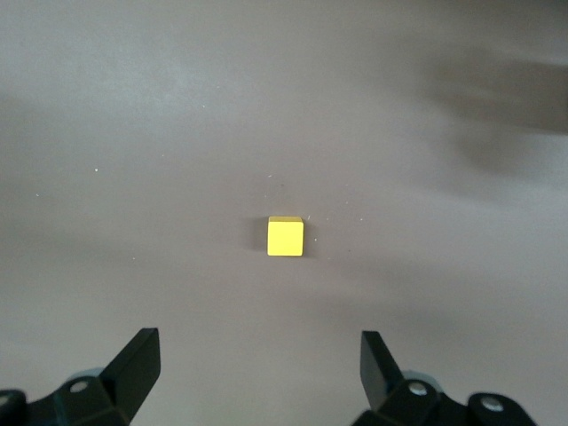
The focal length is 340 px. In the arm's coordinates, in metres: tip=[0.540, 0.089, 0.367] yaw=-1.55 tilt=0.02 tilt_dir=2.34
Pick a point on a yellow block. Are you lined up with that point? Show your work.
Yellow block: at (285, 228)
Spot straight below the gripper: (279, 228)
Gap right in the image ≈ 0.009 m
Gap up in the image ≈ 0.000 m
Image right, in the arm's axes = (cos(yaw), sin(yaw)) = (cos(-1.55), sin(-1.55)) = (0.021, -1.000)
Image up, in the arm's axes = (-sin(yaw), cos(yaw)) = (1.000, 0.021)
Move = gap right * image right + gap up * image up = 0.009 * (0.021, -1.000) + 0.000 * (1.000, 0.021) = (0.000, -0.009) m
New position = tip + move = (0.540, 0.089) + (0.000, -0.009) = (0.540, 0.080) m
Distance to move = sqrt(0.000^2 + (-0.009)^2) = 0.009 m
Lined up (within 0.02 m)? 0.009 < 0.02, so yes
